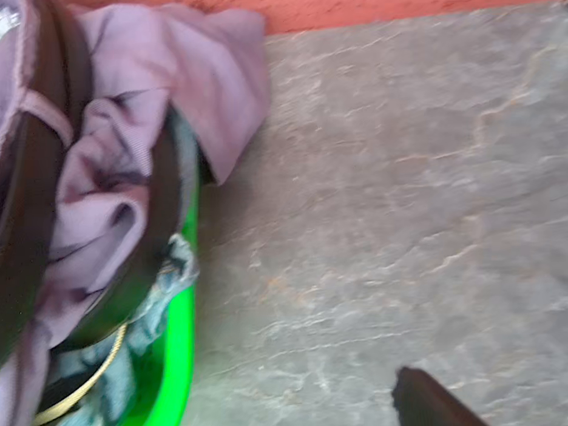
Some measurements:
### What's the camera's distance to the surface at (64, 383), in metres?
0.253 m

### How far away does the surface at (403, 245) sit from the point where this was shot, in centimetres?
39.8 cm

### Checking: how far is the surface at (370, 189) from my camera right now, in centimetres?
42.2 cm

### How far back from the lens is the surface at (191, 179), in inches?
11.5 in

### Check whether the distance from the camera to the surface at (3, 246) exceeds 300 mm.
No

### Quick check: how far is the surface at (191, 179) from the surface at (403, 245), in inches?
8.0 in

